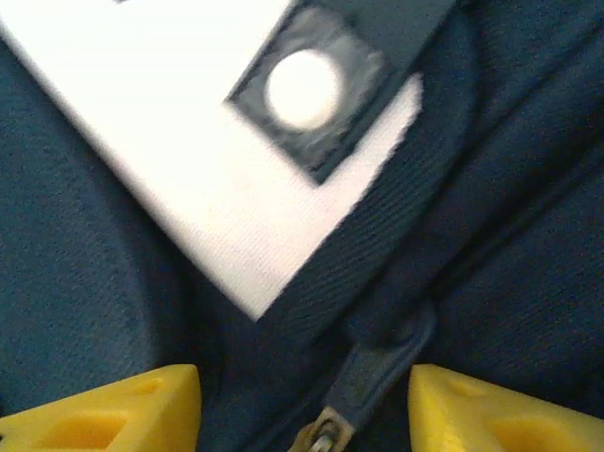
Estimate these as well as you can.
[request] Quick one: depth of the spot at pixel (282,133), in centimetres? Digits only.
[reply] 8.3
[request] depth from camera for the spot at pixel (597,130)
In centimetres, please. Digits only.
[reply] 6.8
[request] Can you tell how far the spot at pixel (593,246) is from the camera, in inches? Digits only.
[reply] 2.8
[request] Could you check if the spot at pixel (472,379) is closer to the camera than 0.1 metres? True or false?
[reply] True
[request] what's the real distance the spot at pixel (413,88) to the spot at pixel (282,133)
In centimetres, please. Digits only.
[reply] 2.4
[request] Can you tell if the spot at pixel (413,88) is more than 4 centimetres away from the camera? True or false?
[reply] True
